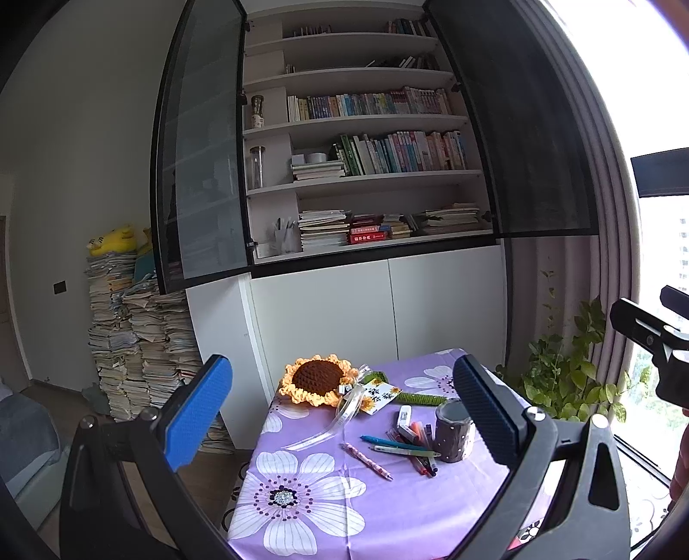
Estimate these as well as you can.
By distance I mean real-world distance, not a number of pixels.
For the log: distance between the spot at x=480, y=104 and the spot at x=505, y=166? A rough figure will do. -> Roughly 33 centimeters.
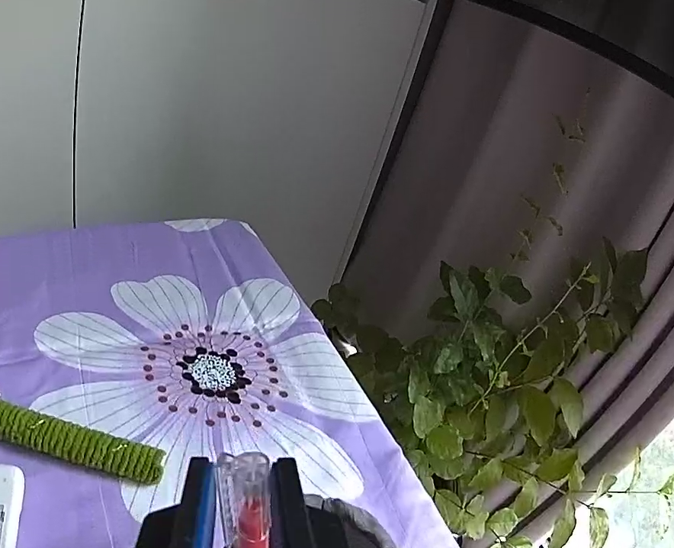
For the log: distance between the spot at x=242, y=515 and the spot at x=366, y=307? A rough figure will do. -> Roughly 93 centimeters.
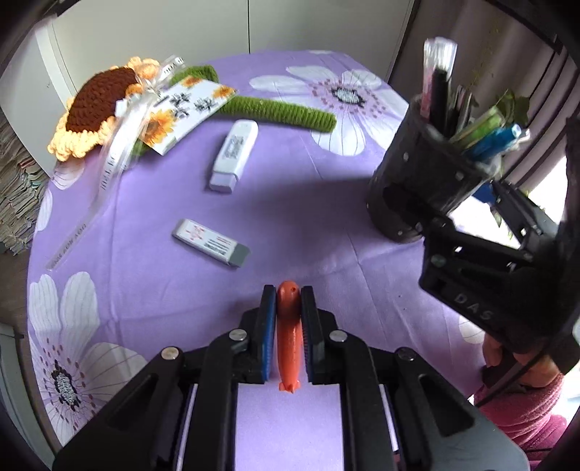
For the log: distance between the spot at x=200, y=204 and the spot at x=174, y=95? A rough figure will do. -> Roughly 15 centimeters.
